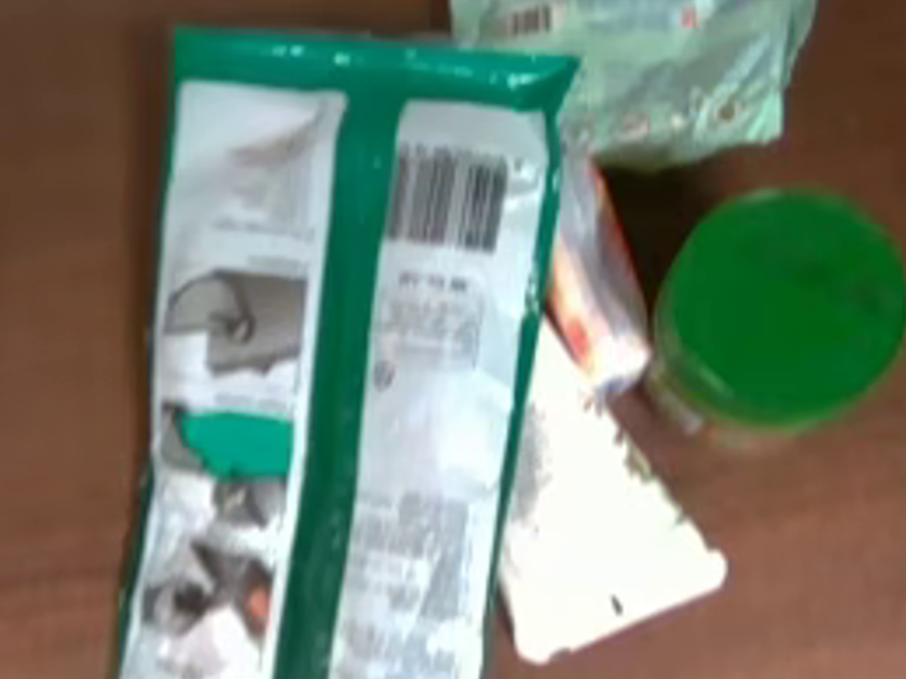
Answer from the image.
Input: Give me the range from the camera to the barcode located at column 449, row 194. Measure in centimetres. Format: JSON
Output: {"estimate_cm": 36}
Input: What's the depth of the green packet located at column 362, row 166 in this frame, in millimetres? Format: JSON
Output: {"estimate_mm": 369}
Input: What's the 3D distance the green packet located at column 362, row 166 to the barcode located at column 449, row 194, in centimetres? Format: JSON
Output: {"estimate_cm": 3}
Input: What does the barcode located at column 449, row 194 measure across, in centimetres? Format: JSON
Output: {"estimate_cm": 4}
